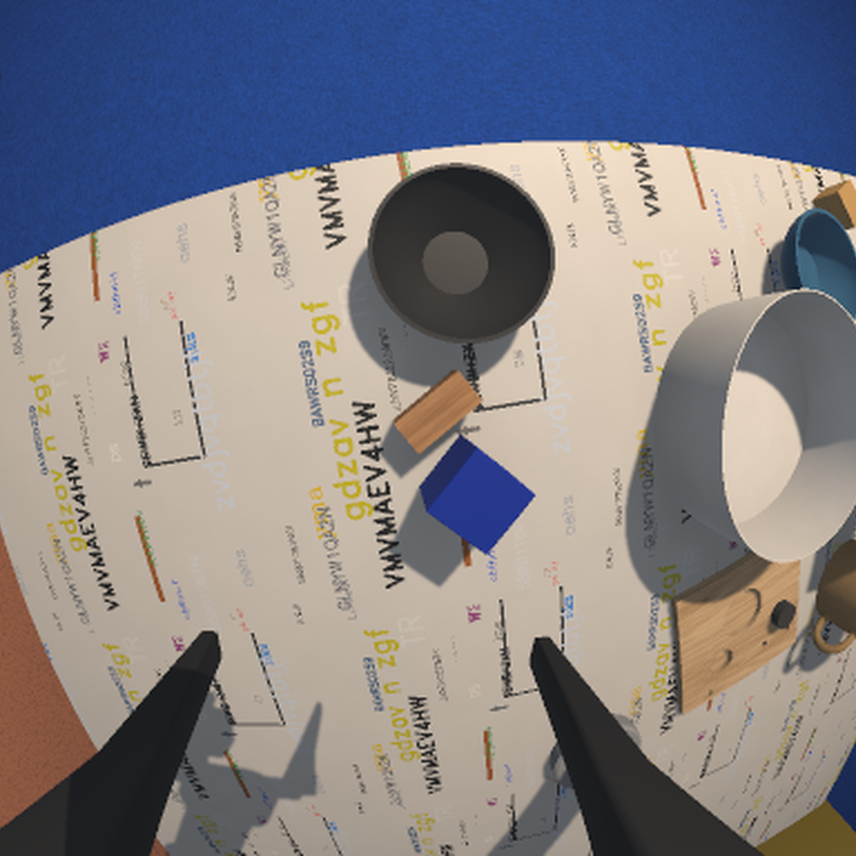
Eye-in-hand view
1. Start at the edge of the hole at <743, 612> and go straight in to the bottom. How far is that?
0.6 centimetres.
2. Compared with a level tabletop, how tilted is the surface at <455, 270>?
0°.
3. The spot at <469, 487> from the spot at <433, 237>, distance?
16.4 centimetres.
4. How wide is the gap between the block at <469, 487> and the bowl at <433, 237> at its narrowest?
5.8 centimetres.
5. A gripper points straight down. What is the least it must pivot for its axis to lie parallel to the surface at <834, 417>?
2°.
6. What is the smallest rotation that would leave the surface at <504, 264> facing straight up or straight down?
42°.
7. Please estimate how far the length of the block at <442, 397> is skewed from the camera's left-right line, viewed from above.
39°.
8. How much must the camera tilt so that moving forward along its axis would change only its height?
9°.
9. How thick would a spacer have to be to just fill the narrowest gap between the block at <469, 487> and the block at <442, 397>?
1.2 centimetres.
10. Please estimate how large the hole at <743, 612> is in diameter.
4.9 centimetres.
